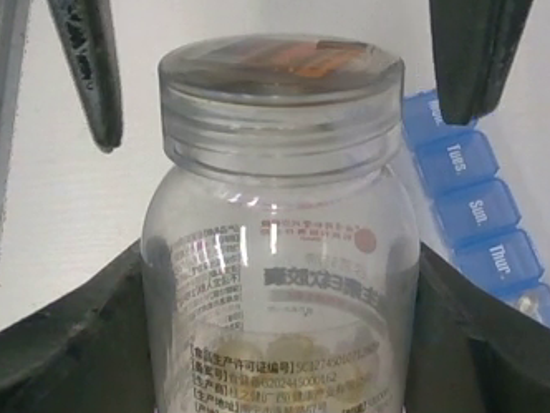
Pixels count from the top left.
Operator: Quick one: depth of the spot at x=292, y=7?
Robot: 39.6 centimeters
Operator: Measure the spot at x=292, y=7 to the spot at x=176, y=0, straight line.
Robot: 7.4 centimeters
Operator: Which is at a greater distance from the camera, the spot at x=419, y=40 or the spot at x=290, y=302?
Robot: the spot at x=419, y=40
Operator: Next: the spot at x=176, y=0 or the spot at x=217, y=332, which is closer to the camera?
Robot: the spot at x=217, y=332
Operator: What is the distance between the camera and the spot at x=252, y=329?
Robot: 10.0 centimeters
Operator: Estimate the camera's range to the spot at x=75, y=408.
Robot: 8.3 centimeters
